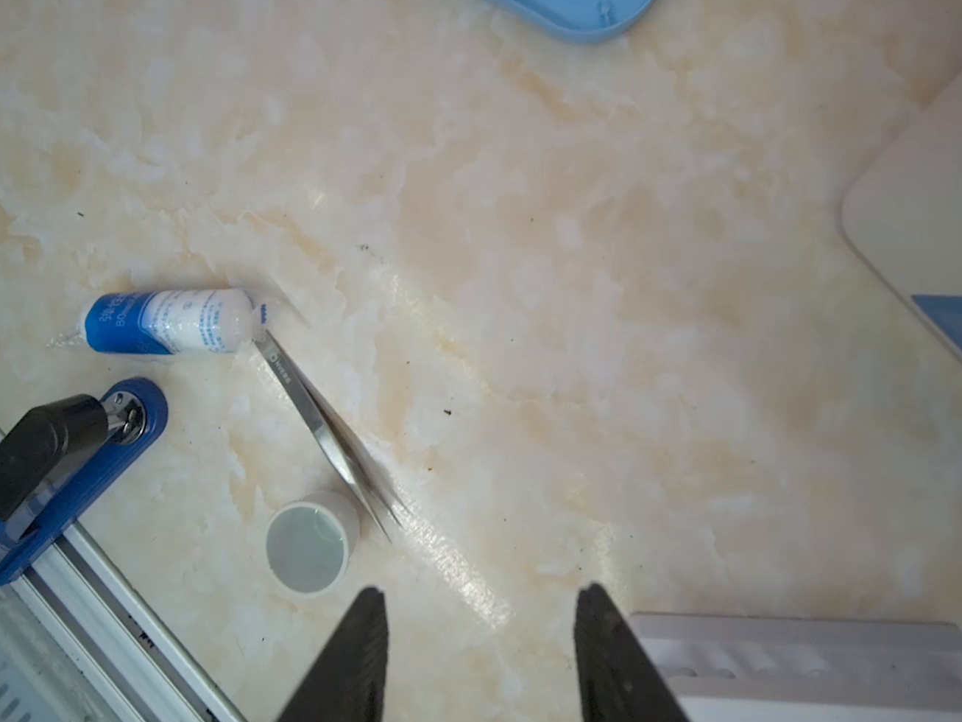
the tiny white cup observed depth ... 250 mm
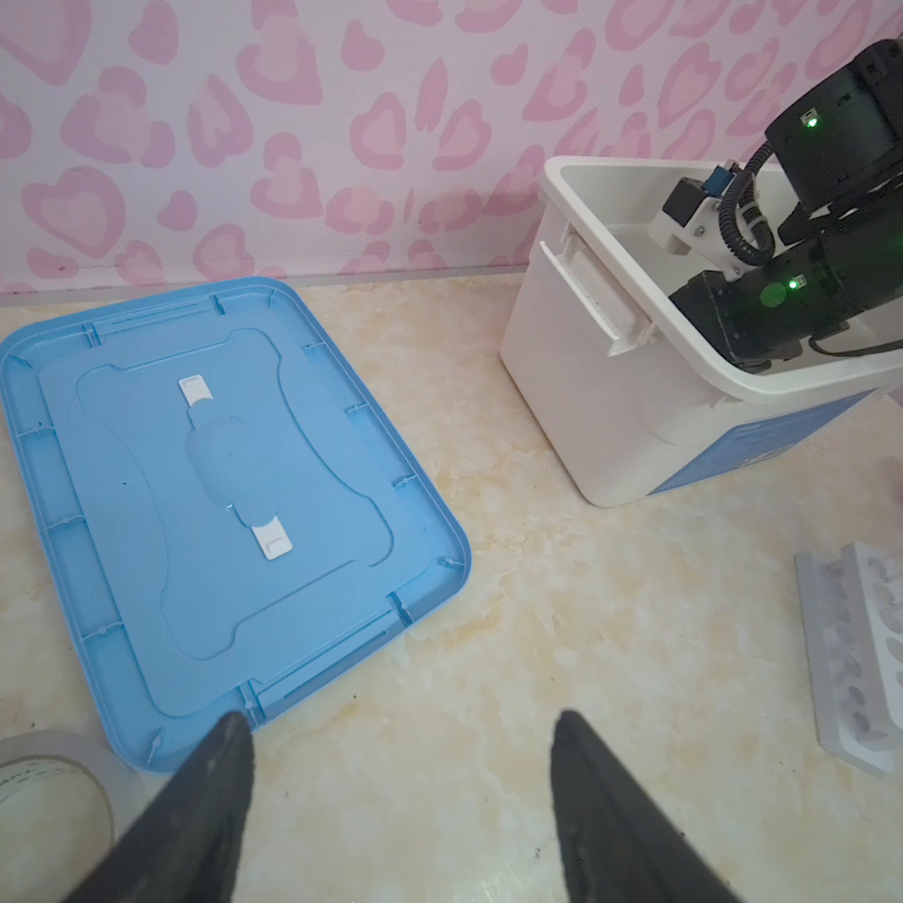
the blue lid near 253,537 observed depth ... 350 mm
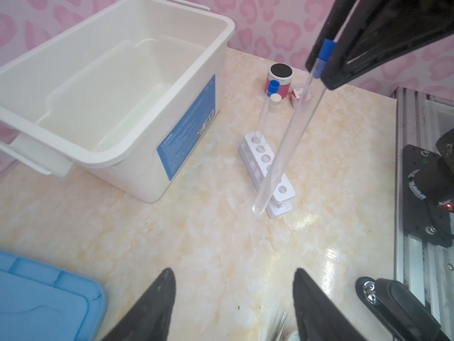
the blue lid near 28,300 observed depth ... 268 mm
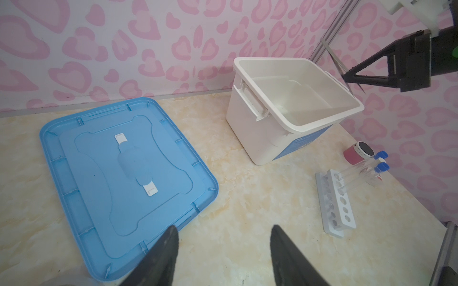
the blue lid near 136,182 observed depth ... 326 mm
